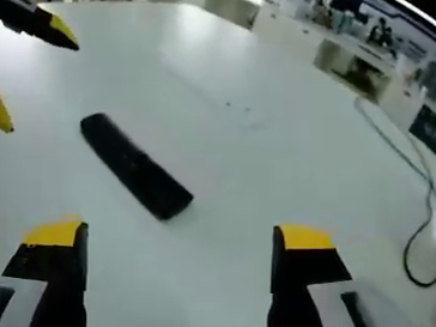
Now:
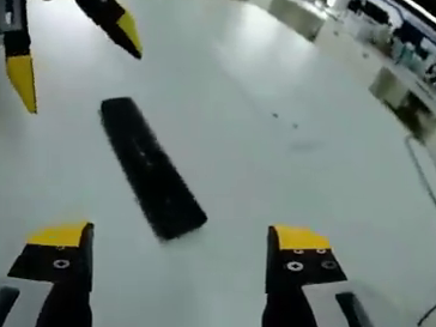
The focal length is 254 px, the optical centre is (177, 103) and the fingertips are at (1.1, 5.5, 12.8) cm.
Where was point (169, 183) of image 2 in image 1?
[154, 176]
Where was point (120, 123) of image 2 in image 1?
[100, 136]
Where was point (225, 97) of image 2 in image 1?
[181, 96]
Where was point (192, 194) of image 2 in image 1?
[176, 180]
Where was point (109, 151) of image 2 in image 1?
[95, 158]
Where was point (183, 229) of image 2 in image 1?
[174, 209]
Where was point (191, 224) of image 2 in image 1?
[179, 204]
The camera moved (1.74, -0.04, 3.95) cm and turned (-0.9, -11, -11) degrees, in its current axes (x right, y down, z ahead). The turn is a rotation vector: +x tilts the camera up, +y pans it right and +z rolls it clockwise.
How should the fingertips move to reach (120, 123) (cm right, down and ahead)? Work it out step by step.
In image 1: (100, 136)
Lens distortion: too large to triangulate
Depth ≈ 23.9 cm
Right of the camera = (x - centre x) · depth / focal length = (120 - 177) · 23.9 / 254 = -5.4 cm
Down from the camera = (y - centre y) · depth / focal length = (123 - 103) · 23.9 / 254 = 1.9 cm
From the fingertips = (right, down, depth) - fingertips = (-5.4, 1.9, 23.9) - (1.1, 5.5, 12.8) = (-6.5, -3.6, 11.1) cm
Between the fingers? no
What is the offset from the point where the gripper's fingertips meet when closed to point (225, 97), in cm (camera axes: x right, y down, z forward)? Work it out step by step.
In image 1: (181, 96)
Lens distortion: small
Without the rotation = (181, 96) rotated by (0.9, 11, 11) degrees = (232, 97)
Parallax in x = 232 - 225 = 7 px, too small to triangulate
Depth ≈ 35.1 cm
Right of the camera = (x - centre x) · depth / focal length = (225 - 177) · 35.1 / 254 = 6.6 cm
Down from the camera = (y - centre y) · depth / focal length = (97 - 103) · 35.1 / 254 = -0.8 cm
From the fingertips = (right, down, depth) - fingertips = (6.6, -0.8, 35.1) - (1.1, 5.5, 12.8) = (5.5, -6.3, 22.3) cm
Between the fingers? no
